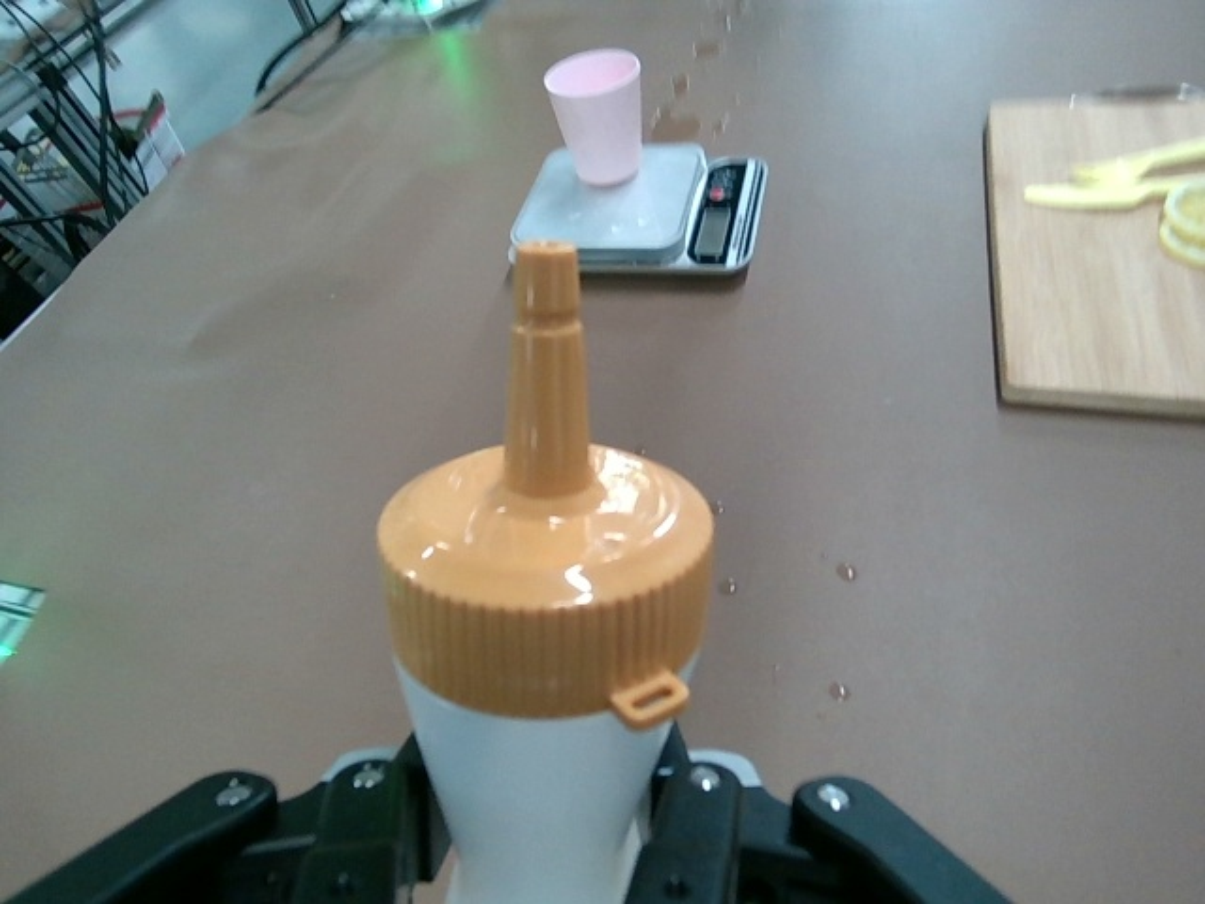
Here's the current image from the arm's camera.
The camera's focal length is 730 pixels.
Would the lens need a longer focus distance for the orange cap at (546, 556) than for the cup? no
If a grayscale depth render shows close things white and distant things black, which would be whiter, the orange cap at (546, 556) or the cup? the orange cap
